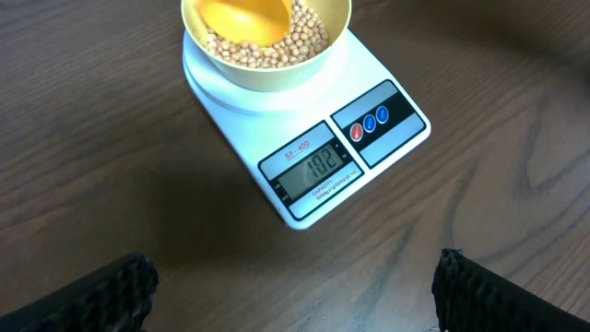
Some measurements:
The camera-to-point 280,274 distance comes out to 22.6 cm.
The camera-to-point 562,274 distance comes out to 23.5 cm.
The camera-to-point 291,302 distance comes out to 22.0 cm.
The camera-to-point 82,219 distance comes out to 23.3 cm.
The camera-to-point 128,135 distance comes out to 25.9 cm.
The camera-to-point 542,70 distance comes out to 30.3 cm.
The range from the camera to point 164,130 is 26.2 cm.
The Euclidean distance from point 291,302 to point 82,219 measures 17.5 cm.
